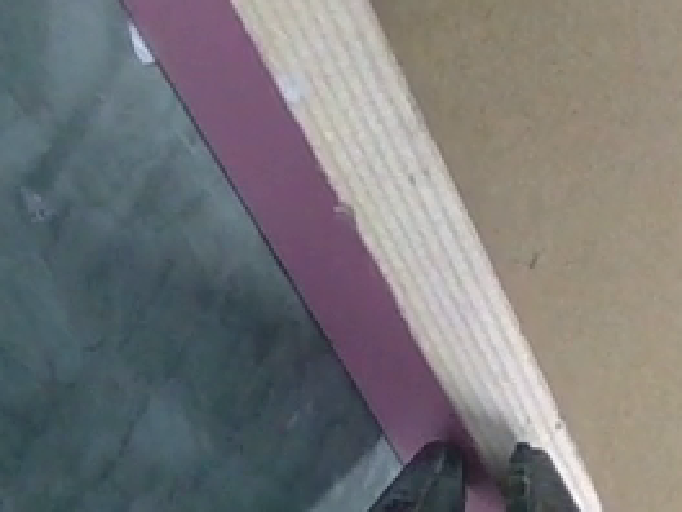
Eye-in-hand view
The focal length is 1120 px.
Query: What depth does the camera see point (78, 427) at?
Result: about 5.0 inches
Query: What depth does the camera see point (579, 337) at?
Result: about 6.4 inches
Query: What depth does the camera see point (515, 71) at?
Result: about 5.7 inches
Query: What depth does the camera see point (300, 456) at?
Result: about 5.9 inches
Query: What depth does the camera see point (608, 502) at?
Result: about 6.8 inches
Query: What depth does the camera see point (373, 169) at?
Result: about 5.0 inches
